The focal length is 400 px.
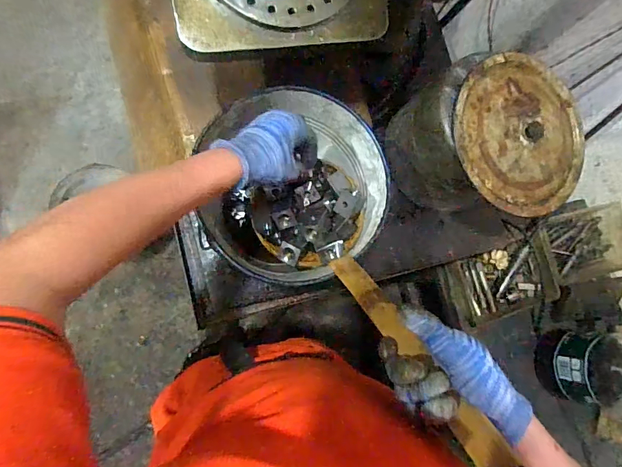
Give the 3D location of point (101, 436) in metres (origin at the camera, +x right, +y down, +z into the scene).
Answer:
(-0.643, 0.625, 1.231)

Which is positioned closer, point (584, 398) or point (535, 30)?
point (584, 398)

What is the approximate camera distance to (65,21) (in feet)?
4.75

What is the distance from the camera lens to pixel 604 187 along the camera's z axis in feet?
3.88

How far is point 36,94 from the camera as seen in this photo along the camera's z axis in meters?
1.20

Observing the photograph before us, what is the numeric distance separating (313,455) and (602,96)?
1305 mm

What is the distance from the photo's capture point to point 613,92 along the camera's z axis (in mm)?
1108

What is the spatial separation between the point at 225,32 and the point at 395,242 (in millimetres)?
480

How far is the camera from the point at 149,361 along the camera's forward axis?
1289mm

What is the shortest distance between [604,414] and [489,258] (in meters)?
0.50

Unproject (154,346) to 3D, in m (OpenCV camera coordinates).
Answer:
(-0.504, 0.364, 1.292)

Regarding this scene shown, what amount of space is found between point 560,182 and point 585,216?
21.19 inches

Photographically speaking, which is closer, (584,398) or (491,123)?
(491,123)

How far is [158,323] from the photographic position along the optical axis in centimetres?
130.2

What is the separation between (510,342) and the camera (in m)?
1.01

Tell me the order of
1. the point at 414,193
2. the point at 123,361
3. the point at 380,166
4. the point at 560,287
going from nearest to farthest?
the point at 380,166
the point at 414,193
the point at 560,287
the point at 123,361

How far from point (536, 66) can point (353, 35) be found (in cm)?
34.2

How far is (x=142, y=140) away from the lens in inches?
28.25

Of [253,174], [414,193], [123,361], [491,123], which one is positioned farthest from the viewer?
[123,361]

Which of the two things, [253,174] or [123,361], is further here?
[123,361]

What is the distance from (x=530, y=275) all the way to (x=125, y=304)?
1189mm

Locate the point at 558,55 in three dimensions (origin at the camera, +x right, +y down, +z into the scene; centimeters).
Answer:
(66.3, -47.8, 107.4)

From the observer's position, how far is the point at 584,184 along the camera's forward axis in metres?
1.23
